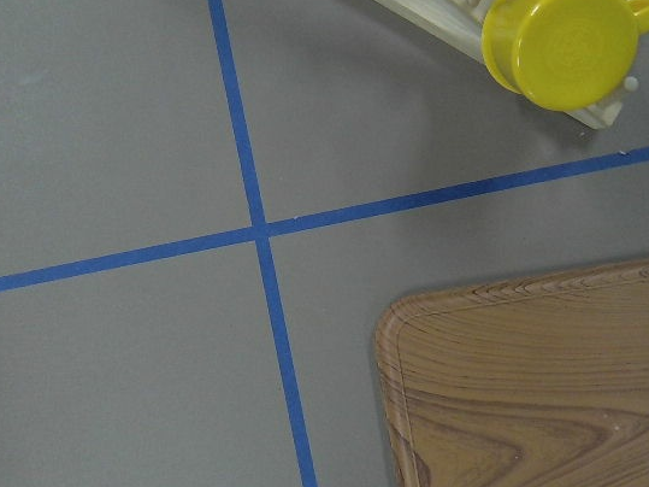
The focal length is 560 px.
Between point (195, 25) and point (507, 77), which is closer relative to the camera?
point (507, 77)

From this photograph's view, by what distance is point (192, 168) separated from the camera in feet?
1.324

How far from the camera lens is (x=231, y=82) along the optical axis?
1.332ft

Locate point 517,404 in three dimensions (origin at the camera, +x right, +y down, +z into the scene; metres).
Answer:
(0.130, 0.109, 0.374)

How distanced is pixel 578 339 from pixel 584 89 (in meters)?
0.167

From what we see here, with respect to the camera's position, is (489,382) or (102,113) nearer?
(489,382)

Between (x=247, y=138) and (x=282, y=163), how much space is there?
0.031 m

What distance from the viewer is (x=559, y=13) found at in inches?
11.48

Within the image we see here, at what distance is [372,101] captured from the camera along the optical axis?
403 mm

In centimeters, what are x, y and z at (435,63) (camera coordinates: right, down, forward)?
(7.9, -12.9, 40.3)

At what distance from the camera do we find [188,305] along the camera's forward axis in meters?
0.398

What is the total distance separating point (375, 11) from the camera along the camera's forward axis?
1.333ft

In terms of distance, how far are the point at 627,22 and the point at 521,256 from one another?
162mm

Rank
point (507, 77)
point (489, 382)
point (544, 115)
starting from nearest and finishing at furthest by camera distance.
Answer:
point (507, 77)
point (489, 382)
point (544, 115)

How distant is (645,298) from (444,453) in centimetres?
17.2

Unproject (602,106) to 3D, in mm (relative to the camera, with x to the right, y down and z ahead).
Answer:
(186, -92, 374)

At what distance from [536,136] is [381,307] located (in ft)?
0.541

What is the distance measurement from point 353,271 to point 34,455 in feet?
0.858

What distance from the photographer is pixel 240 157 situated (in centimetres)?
40.3

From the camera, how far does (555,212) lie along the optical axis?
1.297 ft

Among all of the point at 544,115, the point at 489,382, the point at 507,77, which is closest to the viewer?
the point at 507,77

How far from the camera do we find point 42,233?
404mm

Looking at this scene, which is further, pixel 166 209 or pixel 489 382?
pixel 166 209
